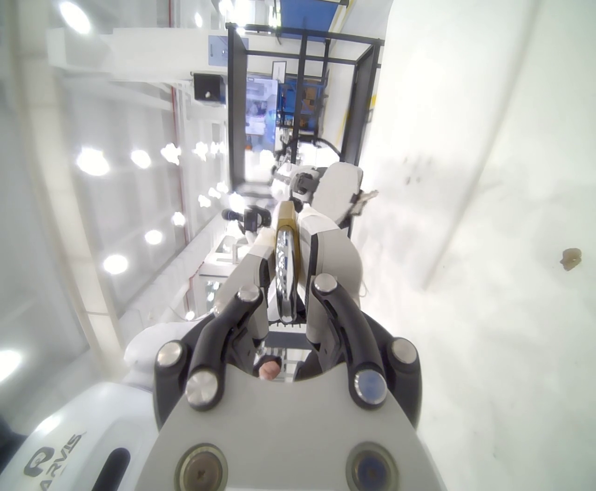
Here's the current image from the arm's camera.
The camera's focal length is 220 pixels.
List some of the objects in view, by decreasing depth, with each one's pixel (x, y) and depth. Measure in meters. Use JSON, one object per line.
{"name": "black box", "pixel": [207, 87], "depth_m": 3.680}
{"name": "black metal frame", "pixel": [365, 68], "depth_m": 1.209}

